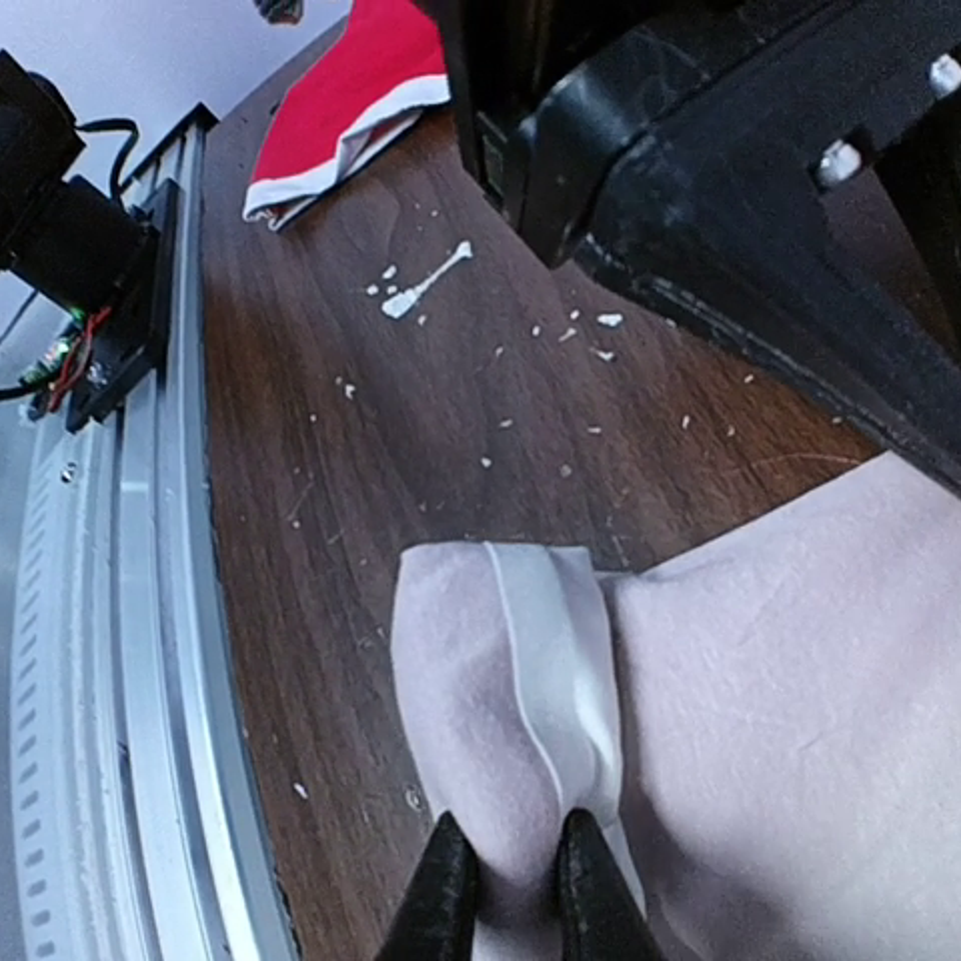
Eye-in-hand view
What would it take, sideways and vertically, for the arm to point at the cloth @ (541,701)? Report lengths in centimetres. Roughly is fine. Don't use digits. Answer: Zero centimetres to the right / two centimetres up
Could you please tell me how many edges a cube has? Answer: 12 edges
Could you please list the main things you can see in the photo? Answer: Pale fabric, red and white fabric, black gripper, robot parts, metal rail
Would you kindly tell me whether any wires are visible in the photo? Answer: Yes, there are some wires on the left.
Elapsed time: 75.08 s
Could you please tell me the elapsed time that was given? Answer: 75.08 s
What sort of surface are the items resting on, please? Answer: A dark brown wood-grain surface
